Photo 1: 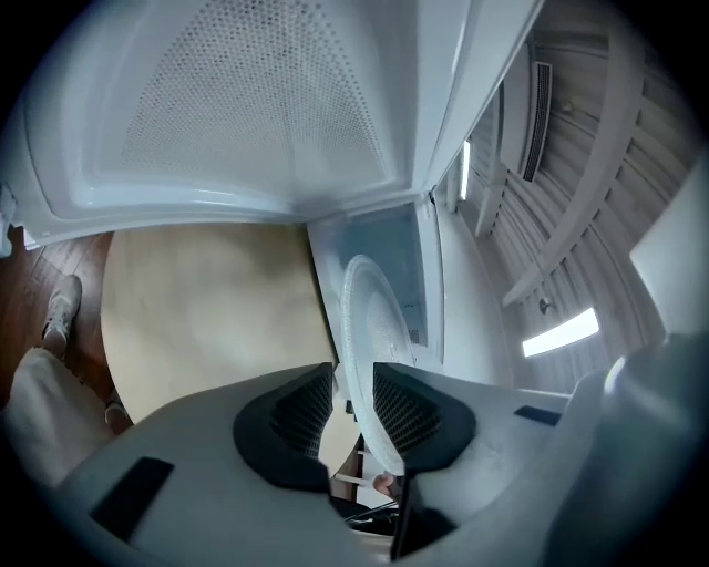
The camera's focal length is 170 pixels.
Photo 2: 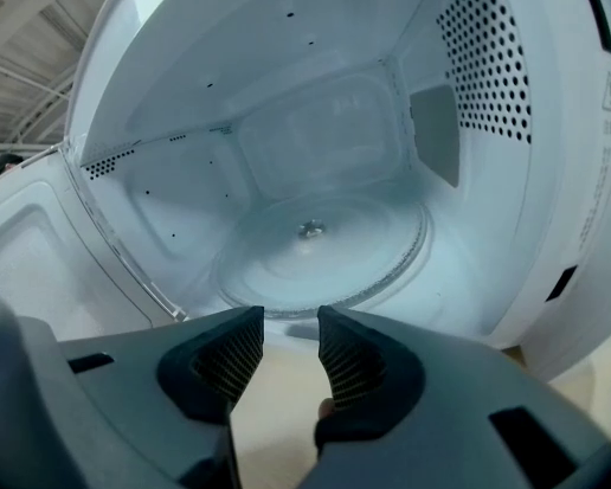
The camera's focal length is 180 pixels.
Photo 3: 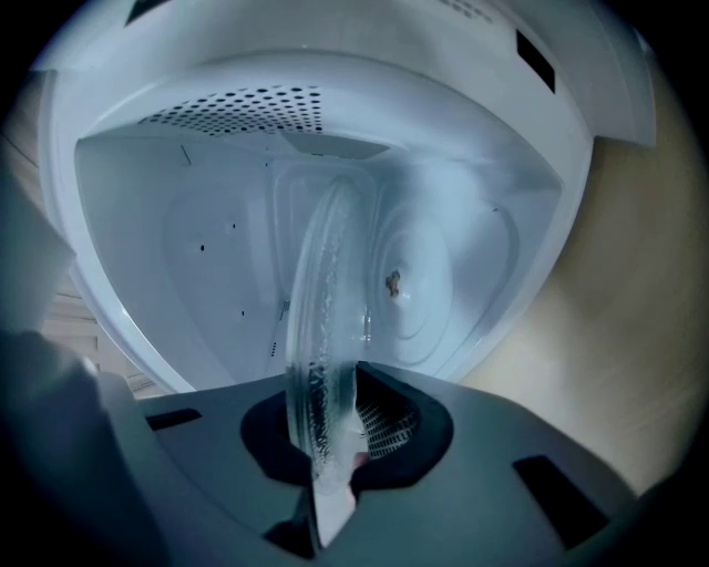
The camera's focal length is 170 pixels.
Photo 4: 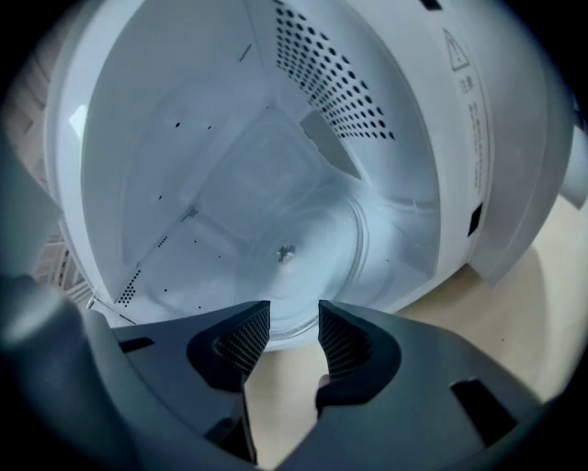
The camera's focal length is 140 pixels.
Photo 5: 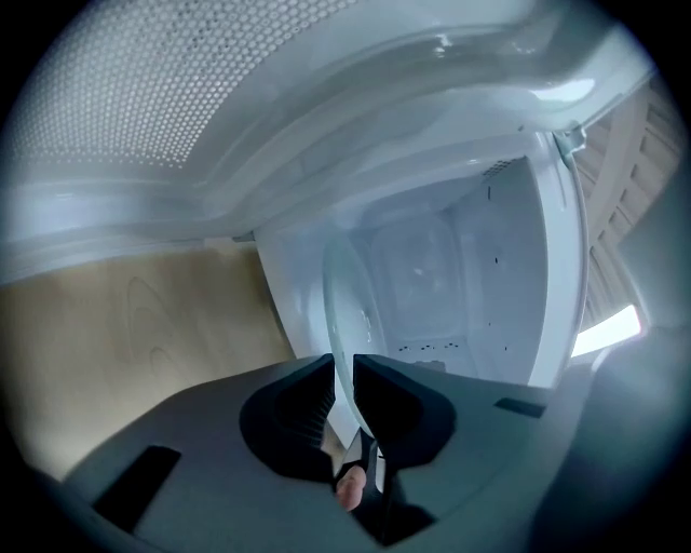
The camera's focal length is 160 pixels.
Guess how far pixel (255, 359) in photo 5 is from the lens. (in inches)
5.2 inches
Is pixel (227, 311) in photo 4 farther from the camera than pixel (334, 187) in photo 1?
No
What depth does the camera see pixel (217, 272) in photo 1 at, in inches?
6.3 inches
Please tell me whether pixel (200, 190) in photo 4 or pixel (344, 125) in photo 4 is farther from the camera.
Pixel (200, 190) in photo 4
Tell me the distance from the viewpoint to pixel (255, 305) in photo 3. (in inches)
9.6 inches
